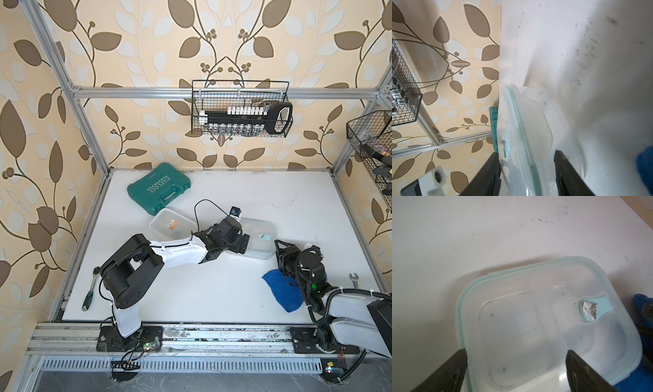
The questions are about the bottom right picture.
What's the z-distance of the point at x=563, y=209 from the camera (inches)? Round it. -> Roughly 12 inches from the viewpoint.
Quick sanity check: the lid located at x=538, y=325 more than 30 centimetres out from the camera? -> Nope.
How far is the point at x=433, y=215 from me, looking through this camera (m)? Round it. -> Maybe 0.21 metres.
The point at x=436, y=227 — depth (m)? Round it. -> Close to 0.20 metres.
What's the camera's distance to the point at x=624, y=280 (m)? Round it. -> I'd say 0.25 metres.
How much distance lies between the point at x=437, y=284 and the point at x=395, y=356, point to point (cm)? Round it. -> The distance is about 10 centimetres.
